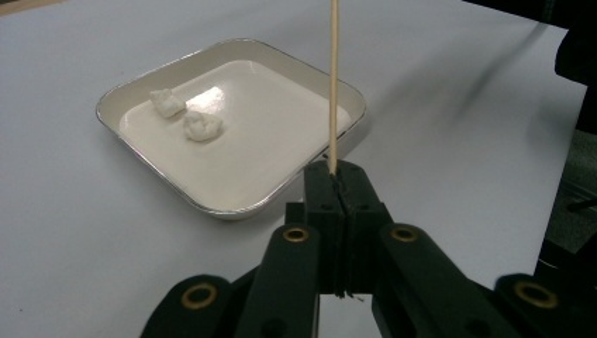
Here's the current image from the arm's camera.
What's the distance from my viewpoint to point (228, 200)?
18.1 centimetres
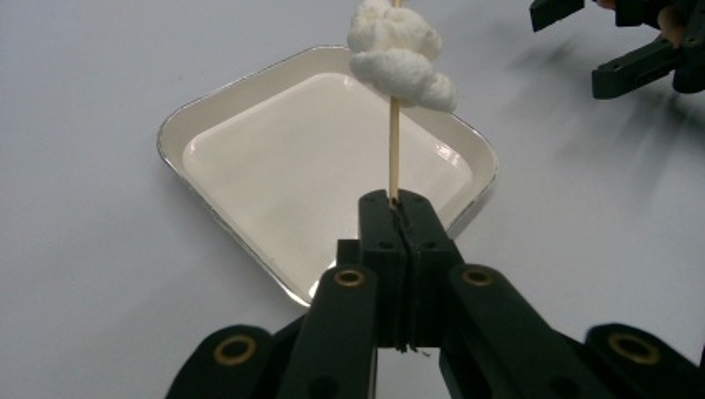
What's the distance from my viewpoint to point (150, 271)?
16.2 centimetres
